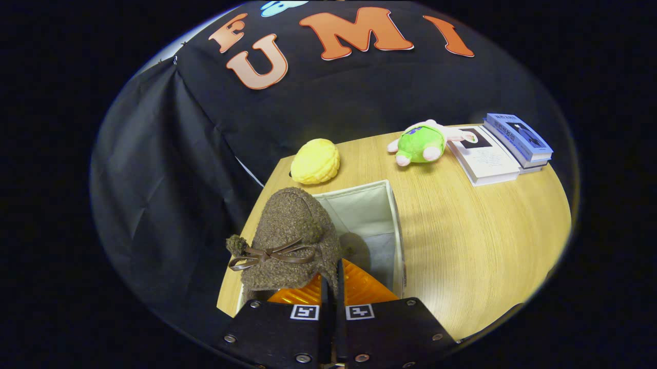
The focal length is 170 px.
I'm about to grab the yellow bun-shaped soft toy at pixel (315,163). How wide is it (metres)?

0.143

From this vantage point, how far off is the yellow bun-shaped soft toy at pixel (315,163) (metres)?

0.470

